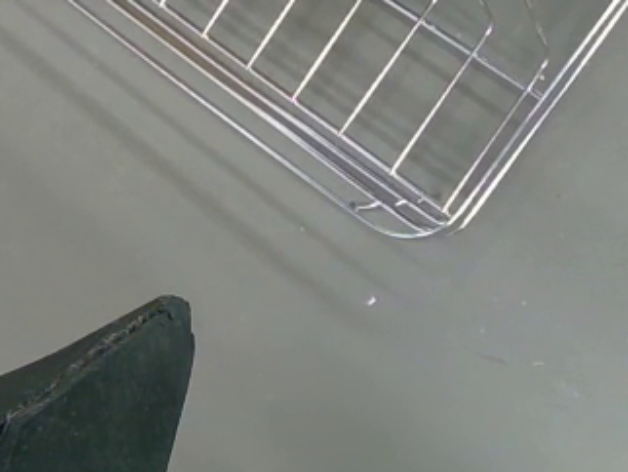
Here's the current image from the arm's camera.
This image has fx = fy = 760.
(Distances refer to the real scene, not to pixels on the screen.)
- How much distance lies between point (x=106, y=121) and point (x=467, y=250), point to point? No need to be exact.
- 0.21 metres
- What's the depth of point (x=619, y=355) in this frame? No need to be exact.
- 0.32 metres
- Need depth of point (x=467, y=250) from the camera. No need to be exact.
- 0.34 metres
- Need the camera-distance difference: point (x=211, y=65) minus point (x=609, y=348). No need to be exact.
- 0.08 metres
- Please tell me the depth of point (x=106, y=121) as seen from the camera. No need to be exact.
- 0.42 metres
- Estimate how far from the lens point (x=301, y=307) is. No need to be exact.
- 0.37 metres
